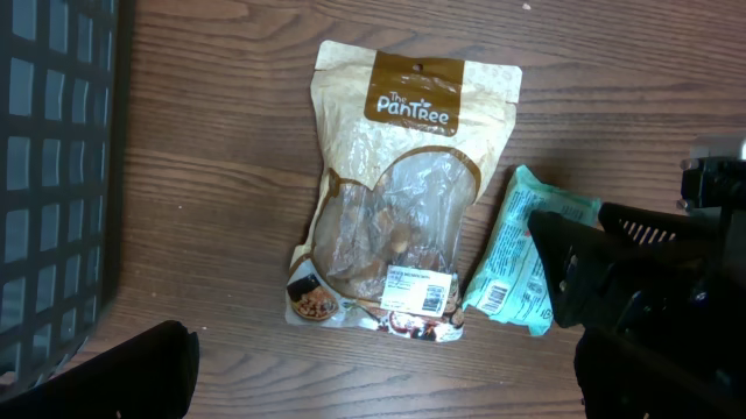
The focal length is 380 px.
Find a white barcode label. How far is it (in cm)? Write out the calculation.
Location: (491, 304)
Endpoints: (485, 312), (503, 284)
Size in pixels = √((503 - 485)² + (312 - 284)²) = 33 px
True size ≈ 2.7 cm
Depth = focal length · true size / size in pixels = 380 · 2.7 / 33 = 31.1 cm
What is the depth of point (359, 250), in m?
0.29
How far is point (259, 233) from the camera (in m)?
0.32
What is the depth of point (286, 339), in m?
0.33
